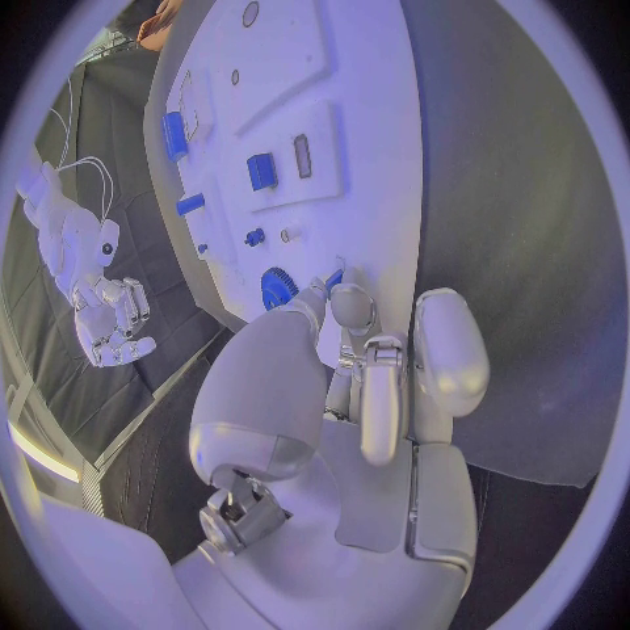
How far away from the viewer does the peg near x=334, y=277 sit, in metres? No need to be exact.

About 0.14 metres.

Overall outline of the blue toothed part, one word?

Round

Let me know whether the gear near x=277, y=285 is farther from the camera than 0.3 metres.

No.

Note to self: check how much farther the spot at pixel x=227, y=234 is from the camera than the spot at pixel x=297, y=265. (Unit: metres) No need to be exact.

About 0.04 metres.

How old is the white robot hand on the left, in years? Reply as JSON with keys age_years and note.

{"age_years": null, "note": "can't tell age from a photo"}

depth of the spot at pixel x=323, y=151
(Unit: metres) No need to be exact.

About 0.10 metres.

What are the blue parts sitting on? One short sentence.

They're on a white board with raised panels and cutouts.

